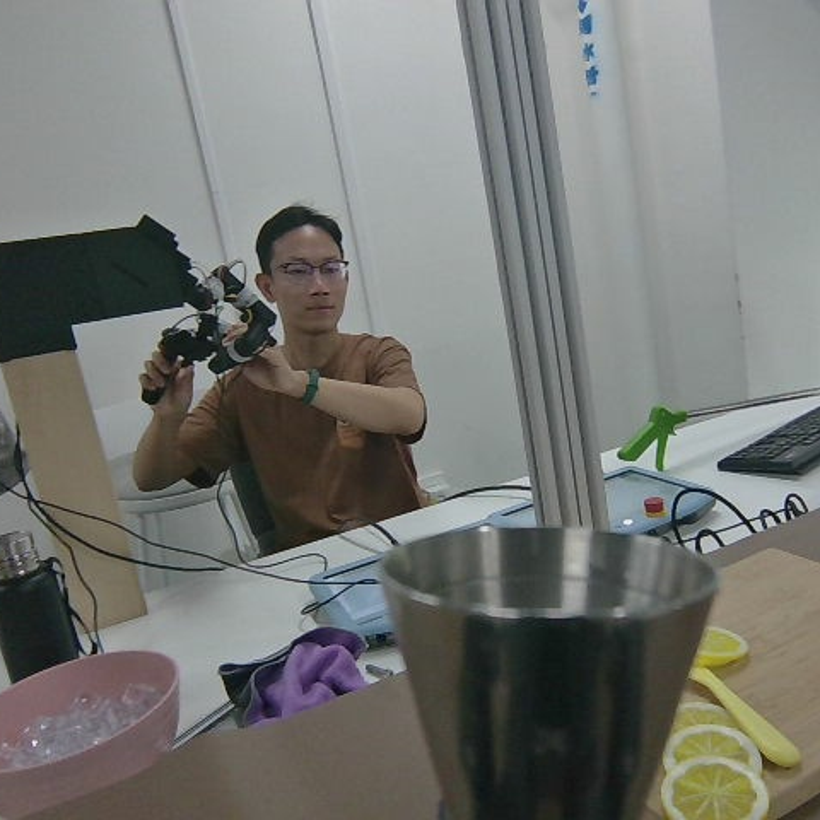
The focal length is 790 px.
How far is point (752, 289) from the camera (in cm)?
253.5
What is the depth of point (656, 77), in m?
2.563
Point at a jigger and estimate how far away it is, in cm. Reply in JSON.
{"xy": [547, 639], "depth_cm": 12.3}
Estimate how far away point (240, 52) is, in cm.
241.1
